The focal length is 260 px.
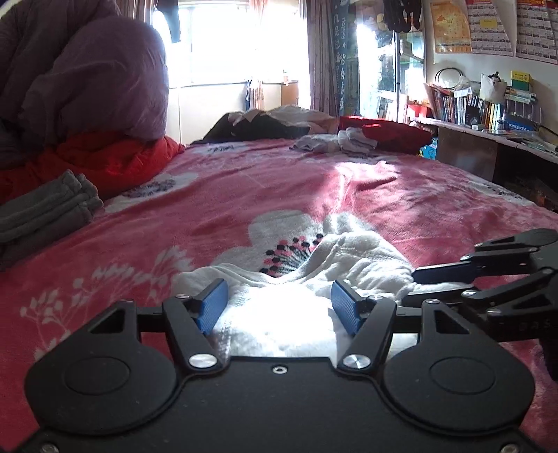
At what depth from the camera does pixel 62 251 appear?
25.0cm

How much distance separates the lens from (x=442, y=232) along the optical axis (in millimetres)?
304

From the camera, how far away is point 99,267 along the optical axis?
0.770ft

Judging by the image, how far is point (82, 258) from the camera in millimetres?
245

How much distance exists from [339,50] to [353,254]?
2426 mm

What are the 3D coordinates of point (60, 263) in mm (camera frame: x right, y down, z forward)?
(-267, 48, 229)

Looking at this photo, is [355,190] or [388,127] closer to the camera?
[355,190]

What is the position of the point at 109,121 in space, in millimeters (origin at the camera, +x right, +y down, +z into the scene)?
(-368, -223, 438)

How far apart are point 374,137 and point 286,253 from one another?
2.288 ft

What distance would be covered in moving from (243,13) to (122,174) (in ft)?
12.017

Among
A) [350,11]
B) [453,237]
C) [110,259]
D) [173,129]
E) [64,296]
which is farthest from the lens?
[173,129]

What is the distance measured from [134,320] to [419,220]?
1.200ft

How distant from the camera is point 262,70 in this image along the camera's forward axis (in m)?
3.159

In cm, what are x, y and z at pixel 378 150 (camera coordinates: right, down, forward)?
(33.6, -25.6, 81.8)

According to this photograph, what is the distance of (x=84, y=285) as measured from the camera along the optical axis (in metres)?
0.207

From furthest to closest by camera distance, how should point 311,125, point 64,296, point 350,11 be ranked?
point 350,11 → point 311,125 → point 64,296

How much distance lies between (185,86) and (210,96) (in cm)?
38.3

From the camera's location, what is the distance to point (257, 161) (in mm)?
658

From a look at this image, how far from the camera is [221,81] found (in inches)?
121.55

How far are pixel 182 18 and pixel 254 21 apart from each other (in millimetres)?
1013

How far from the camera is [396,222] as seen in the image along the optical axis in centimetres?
33.4

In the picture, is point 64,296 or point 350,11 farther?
point 350,11
